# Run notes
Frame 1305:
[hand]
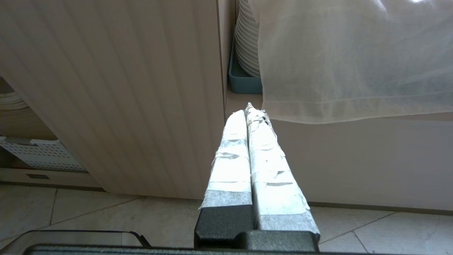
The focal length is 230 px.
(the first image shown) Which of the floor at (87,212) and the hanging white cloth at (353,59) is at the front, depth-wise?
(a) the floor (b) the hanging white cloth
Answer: b
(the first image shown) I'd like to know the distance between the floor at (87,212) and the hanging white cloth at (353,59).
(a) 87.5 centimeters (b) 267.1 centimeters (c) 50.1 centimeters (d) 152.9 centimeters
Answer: a
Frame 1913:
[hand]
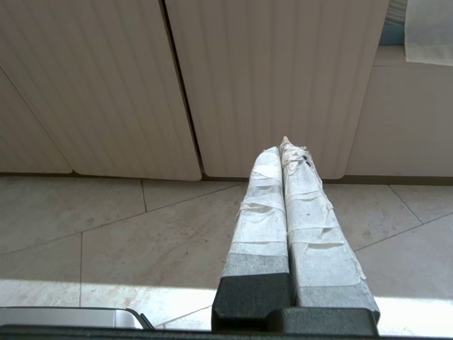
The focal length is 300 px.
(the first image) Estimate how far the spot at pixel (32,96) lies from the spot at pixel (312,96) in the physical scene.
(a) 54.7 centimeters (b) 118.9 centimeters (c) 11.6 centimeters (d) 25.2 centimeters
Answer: a
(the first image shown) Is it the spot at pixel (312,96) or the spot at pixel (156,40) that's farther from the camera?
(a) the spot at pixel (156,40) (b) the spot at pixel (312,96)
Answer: b
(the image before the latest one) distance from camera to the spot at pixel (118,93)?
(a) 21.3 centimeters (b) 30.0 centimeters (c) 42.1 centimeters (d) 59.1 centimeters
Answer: c
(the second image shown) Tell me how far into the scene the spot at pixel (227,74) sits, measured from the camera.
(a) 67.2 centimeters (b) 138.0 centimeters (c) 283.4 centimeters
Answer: a
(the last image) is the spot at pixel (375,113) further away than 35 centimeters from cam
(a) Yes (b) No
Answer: a
